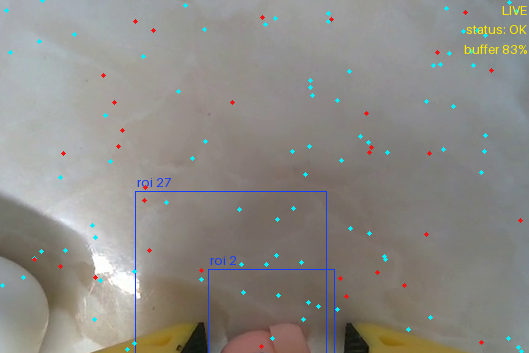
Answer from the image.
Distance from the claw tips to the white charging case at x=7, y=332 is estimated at 60 mm.
